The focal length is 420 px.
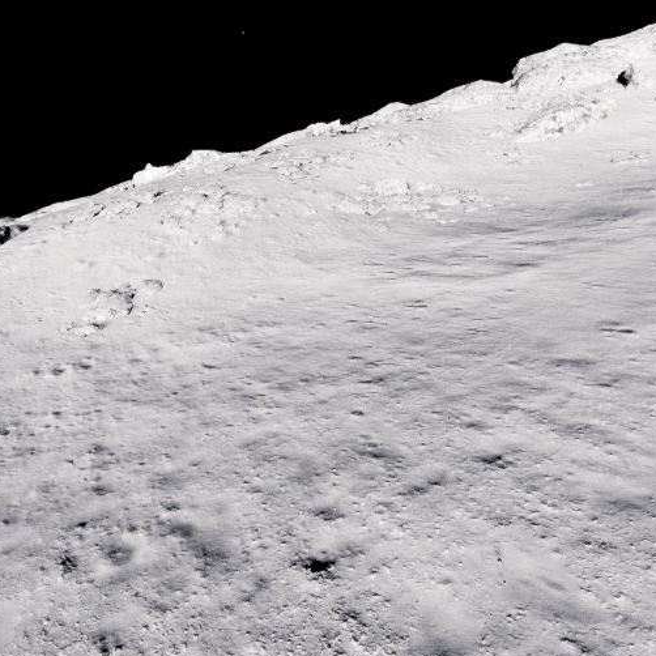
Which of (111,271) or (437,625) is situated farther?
(111,271)

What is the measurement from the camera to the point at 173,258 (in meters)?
25.9

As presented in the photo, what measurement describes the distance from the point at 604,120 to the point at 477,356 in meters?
43.3

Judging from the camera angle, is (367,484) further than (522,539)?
Yes

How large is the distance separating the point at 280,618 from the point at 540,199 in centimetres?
3049

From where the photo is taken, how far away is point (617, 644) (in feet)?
19.3

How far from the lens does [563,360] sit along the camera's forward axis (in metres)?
12.0

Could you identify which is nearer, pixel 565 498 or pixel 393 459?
pixel 565 498

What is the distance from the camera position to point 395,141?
41232 mm

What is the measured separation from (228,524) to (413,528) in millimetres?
3668

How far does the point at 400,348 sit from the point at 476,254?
9.99 m

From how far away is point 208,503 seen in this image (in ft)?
30.3

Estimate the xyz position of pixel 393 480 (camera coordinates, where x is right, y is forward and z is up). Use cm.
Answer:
(135, 900, -316)

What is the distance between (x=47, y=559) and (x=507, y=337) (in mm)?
13236

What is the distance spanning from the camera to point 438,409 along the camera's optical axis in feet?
35.7

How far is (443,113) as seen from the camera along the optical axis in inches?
2110

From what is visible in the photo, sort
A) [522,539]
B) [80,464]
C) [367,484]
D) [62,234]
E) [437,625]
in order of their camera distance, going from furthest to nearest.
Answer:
1. [62,234]
2. [80,464]
3. [367,484]
4. [522,539]
5. [437,625]

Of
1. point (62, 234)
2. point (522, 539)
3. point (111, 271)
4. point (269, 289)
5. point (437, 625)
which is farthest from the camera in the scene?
point (62, 234)

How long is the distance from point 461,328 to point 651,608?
30.4 ft

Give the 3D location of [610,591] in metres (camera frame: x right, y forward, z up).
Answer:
(4.09, 6.50, -3.81)

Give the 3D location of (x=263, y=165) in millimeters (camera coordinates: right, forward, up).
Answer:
(-6160, 38402, 15371)

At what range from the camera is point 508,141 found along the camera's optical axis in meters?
41.1

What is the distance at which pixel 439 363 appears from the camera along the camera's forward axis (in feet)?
42.2
